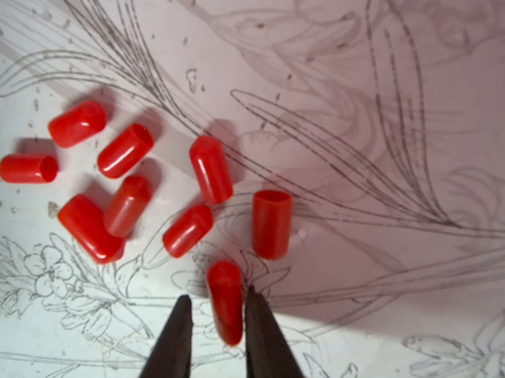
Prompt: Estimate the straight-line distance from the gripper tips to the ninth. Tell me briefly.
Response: Looks like 0.003 m.

